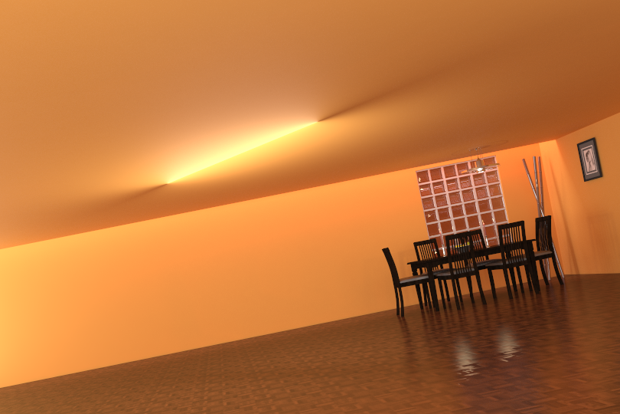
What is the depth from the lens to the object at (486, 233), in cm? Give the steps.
Edge pixels: (487, 225), (487, 246)
Actual size across the view ≈ 24.2 cm
Apparent size = 246 - 225 = 21 px
Focal length ≈ 680 px
Depth = focal length × actual size / apparent size = 680 × 24.2 / 21 = 783.6 cm
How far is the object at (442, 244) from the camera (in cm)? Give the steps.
Edge pixels: (440, 235), (444, 256)
Actual size across the view ≈ 23.9 cm
Apparent size = √((444 - 440)² + (256 - 235)²) = 21 px
Depth = focal length × actual size / apparent size = 680 × 23.9 / 21 = 773.9 cm
